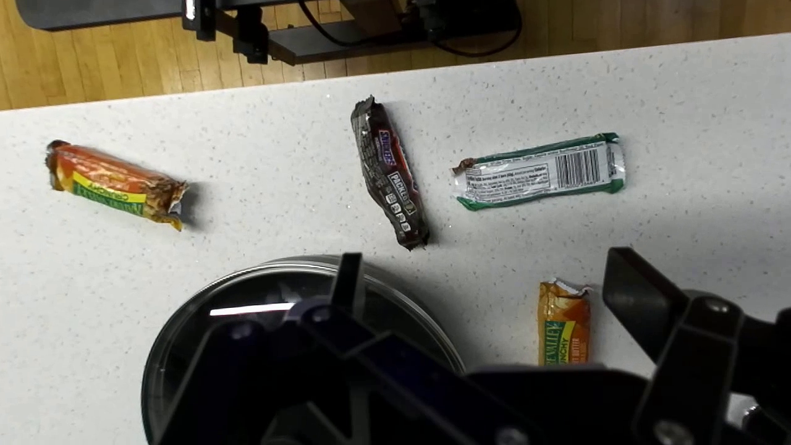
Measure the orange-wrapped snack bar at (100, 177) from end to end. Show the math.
Actual size ≈ 12.2 cm
Edges: (45, 159), (180, 204)
Size in pixels = √((180 - 45)² + (204 - 159)²) = 142 px
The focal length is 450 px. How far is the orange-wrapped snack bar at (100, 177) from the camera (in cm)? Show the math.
Distance = focal length × actual size / size in pixels = 450 × 12.2 / 142 = 38.7 cm
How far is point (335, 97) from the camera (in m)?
0.37
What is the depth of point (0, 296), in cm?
44.2
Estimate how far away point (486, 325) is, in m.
0.41
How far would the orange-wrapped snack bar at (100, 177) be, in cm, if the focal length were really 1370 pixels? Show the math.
Distance = focal length × actual size / size in pixels = 1370 × 12.2 / 142 = 117.7 cm
